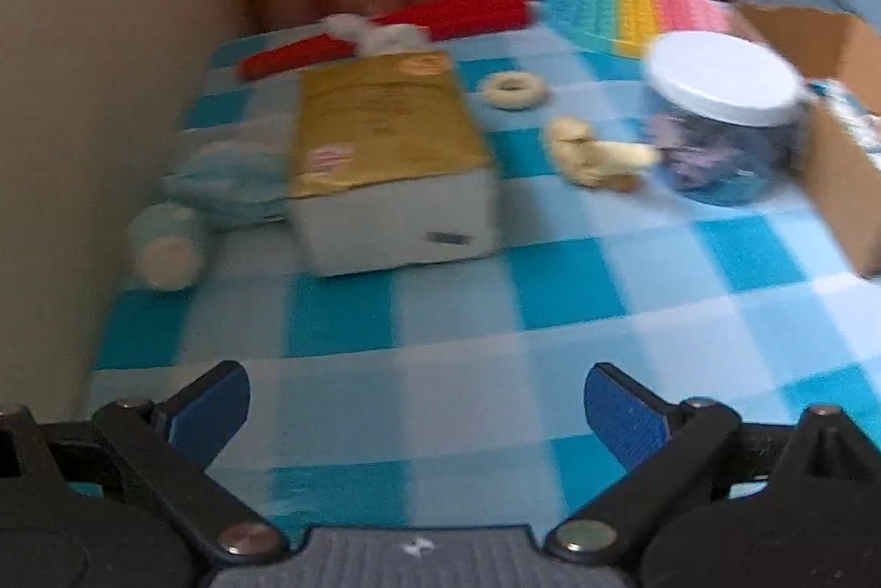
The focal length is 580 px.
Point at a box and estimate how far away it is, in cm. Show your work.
Position in the image: (391, 173)
Edges: (289, 174), (489, 148)
Span in the image = √((489 − 289)² + (174 − 148)²) = 202 px
True span ≈ 9.5 cm
Depth = focal length × true span ÷ span in the image = 580 × 9.5 ÷ 202 = 27.3 cm
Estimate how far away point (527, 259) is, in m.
0.29
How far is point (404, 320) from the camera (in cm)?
27.3
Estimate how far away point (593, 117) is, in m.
0.39
